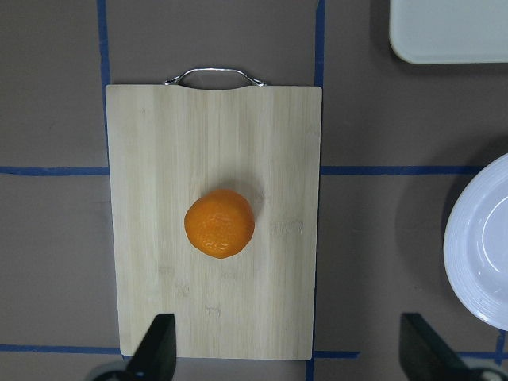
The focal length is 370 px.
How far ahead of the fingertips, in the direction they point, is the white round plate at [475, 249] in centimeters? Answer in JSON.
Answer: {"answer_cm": 25.8}
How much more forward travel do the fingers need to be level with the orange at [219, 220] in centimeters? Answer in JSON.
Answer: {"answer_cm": 20.5}
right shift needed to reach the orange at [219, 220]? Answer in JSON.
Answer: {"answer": false}
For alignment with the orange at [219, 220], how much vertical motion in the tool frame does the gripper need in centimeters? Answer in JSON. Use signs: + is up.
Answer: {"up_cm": 0.6}
